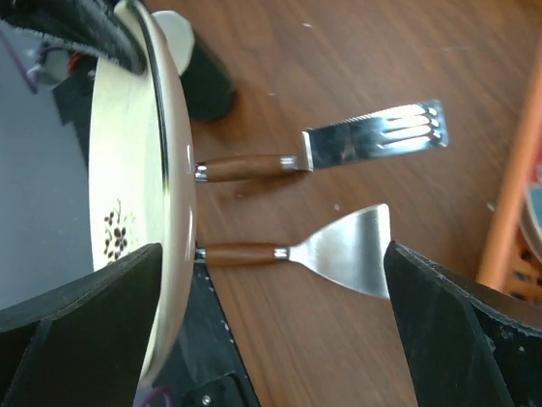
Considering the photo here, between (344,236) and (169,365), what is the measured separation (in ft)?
0.784

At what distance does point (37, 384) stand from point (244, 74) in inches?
16.69

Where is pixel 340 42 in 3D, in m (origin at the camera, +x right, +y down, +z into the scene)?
(0.076, -0.176, 0.414)

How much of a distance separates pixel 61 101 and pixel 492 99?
54.8 centimetres

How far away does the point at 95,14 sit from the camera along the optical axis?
0.146m

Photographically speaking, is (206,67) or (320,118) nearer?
(206,67)

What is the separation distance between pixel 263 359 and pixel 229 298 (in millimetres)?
72

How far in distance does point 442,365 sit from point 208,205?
1.198 ft

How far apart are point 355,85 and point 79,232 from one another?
0.387m

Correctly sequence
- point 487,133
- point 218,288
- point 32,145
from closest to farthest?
point 487,133, point 218,288, point 32,145

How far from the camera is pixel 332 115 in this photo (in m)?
0.403

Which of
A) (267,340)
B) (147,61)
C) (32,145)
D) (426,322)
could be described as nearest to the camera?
(426,322)

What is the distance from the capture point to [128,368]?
0.113 metres

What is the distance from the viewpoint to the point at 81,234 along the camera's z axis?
495 mm

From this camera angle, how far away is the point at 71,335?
8.3 cm

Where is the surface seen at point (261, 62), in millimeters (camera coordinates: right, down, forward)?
(-11, -165, 446)

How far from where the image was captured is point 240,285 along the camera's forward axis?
41.1cm

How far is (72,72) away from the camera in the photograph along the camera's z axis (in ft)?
1.798

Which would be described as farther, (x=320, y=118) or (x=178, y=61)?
(x=320, y=118)

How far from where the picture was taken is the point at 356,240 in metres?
0.372

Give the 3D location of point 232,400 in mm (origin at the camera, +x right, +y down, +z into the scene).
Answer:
(-40, 202, 386)

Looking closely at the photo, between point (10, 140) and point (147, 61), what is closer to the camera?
point (147, 61)

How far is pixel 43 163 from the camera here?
1.773 ft
